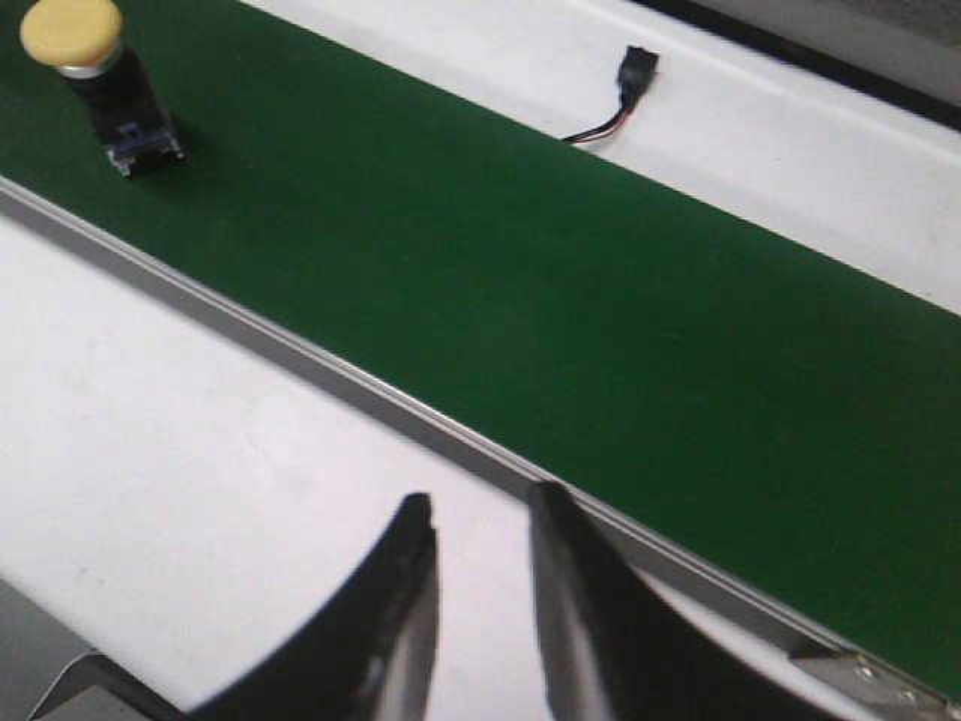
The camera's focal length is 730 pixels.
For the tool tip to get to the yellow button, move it 14.6 centimetres left, 8.3 centimetres up and 18.5 centimetres forward.
